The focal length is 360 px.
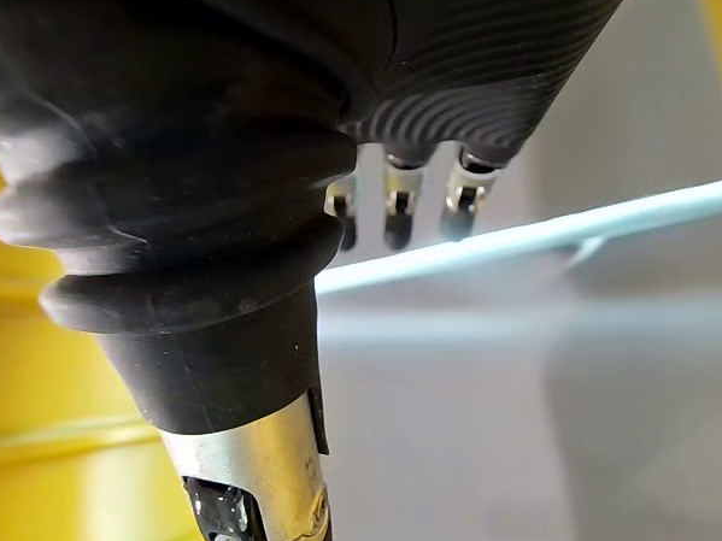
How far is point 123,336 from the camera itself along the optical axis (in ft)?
0.20

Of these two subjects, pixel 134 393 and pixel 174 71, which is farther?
pixel 134 393

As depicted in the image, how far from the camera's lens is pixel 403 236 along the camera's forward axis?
0.21 meters

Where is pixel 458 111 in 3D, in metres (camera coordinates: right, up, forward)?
(0.022, 0.036, 0.085)

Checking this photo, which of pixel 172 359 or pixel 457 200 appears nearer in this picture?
pixel 172 359

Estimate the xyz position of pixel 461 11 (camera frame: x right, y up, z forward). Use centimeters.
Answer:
(1.6, 4.2, 6.1)

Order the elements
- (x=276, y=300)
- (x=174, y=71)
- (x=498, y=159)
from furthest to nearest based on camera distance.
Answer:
(x=498, y=159) > (x=276, y=300) > (x=174, y=71)

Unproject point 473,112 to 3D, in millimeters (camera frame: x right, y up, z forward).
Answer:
(25, 36, 86)

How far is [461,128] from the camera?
0.09 m

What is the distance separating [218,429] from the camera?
0.235 feet

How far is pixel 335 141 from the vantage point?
0.06m

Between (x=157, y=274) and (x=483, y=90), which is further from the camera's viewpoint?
(x=483, y=90)

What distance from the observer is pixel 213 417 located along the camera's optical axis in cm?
7.0

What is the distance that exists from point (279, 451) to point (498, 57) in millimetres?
90

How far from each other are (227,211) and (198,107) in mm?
14

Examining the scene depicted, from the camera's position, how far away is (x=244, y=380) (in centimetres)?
6.8

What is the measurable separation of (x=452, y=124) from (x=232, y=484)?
96 millimetres

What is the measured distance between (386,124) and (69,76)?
62 millimetres

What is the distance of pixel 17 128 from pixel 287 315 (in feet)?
0.15

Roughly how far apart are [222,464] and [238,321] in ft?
0.12

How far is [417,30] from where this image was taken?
6.2cm

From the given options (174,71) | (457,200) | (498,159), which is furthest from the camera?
(457,200)

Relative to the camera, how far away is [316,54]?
0.05 meters
